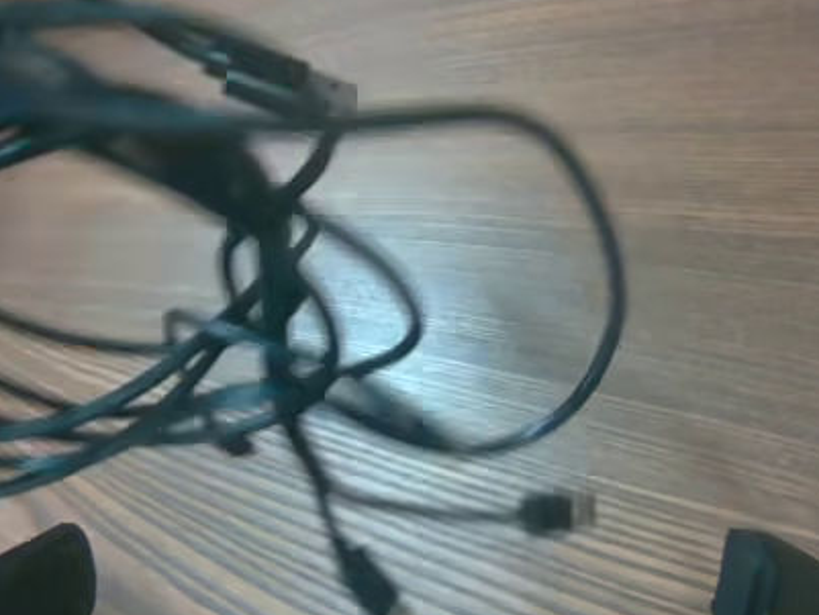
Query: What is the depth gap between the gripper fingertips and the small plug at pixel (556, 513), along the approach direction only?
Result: 15.5 centimeters.
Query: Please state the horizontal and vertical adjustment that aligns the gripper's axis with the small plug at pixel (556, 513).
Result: Right by 6.0 centimeters, then down by 12.5 centimeters.
